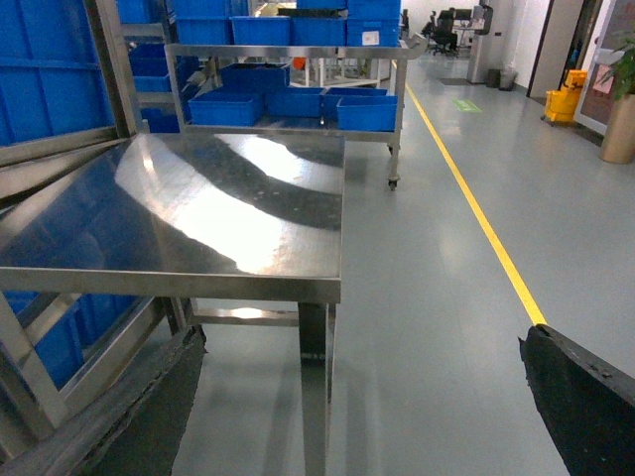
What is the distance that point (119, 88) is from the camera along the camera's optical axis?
0.960 m

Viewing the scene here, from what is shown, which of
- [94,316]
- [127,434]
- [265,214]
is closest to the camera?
[127,434]

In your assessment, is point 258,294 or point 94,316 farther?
point 94,316

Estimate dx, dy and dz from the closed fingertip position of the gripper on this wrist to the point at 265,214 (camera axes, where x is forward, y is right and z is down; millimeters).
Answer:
(535, -103, -74)

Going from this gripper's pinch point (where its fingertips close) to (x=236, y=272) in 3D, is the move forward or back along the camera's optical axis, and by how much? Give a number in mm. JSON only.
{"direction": "forward", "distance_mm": 392}

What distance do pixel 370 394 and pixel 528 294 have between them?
35.97 inches

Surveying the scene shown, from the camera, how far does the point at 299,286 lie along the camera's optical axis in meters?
0.485

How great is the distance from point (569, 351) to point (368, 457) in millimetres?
1161

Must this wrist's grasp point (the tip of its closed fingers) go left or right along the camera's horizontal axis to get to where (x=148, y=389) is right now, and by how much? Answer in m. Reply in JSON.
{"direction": "left", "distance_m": 0.042}

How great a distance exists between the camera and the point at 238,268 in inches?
19.70

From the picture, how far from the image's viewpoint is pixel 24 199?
2.302 ft

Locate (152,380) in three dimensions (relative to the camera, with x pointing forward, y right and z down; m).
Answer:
(0.077, -0.033, 0.026)

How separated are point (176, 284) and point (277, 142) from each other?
566 millimetres

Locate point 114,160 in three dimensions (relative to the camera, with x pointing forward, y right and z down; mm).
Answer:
(864, -457, -189)

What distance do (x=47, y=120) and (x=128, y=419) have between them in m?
0.997

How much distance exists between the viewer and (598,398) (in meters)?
0.077

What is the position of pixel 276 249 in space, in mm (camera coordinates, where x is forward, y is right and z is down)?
(540, -65, 4)

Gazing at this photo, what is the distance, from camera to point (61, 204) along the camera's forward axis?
26.64 inches

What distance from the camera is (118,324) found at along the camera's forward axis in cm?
117.0

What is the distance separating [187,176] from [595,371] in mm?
796

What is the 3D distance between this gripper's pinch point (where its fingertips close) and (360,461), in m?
1.146

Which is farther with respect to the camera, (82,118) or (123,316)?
(123,316)

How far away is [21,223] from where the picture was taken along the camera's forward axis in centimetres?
62.0

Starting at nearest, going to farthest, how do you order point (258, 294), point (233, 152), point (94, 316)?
point (258, 294)
point (233, 152)
point (94, 316)

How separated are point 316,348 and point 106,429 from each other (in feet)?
1.671

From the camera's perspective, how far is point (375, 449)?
1.122m

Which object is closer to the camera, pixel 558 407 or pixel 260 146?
pixel 558 407
